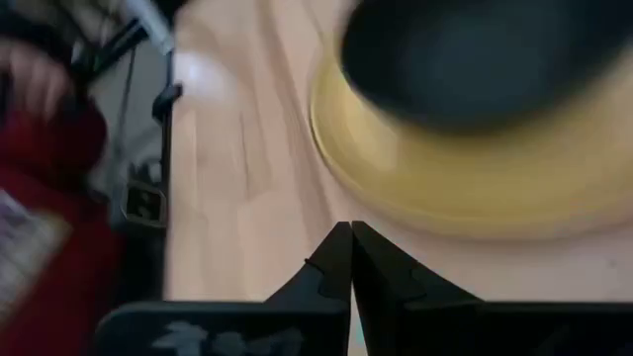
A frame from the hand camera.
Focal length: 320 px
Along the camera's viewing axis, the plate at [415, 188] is 205 mm out.
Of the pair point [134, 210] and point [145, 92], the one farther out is point [145, 92].
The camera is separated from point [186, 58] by 453 mm.
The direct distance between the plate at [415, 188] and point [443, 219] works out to 27 mm.
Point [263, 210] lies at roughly 279 mm from the camera.
